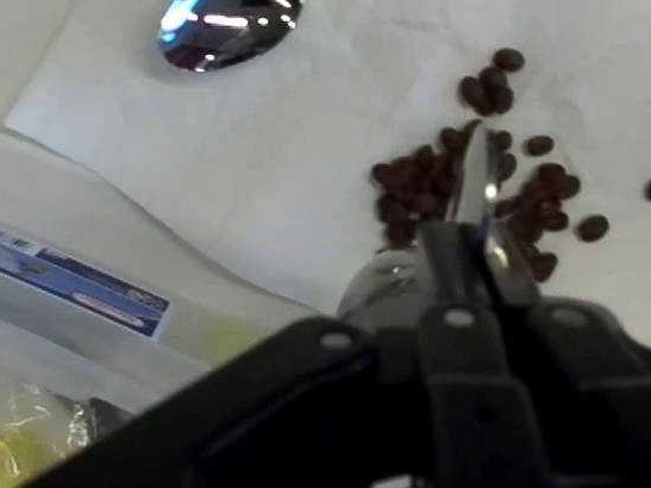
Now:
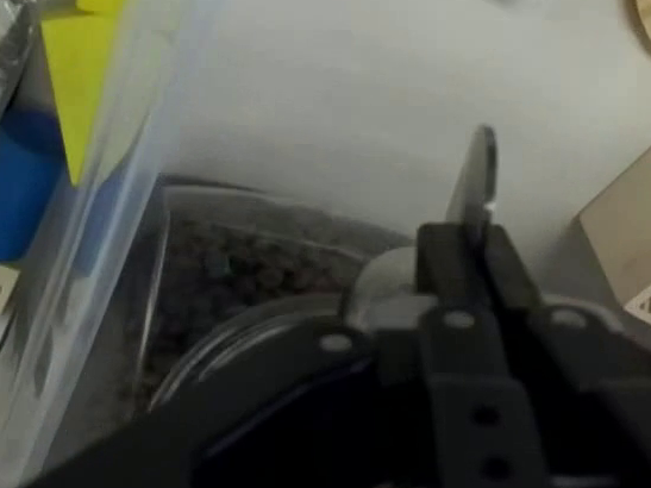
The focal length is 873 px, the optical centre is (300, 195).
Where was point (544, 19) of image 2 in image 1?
out of view
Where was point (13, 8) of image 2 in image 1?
hidden
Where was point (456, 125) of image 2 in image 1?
out of view
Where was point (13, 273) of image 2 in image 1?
out of view
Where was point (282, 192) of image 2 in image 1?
out of view
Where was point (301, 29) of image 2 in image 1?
out of view
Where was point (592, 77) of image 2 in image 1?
out of view
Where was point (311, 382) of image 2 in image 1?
on the gripper
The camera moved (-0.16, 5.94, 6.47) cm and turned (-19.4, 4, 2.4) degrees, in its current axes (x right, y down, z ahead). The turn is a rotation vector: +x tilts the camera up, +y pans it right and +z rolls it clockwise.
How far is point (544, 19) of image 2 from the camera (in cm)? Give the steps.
Match in image 1: out of view, so can't triangulate
Depth ≈ 34.1 cm
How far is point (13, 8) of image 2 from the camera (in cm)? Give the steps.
Match in image 1: hidden, so can't triangulate
Depth ≈ 31.0 cm
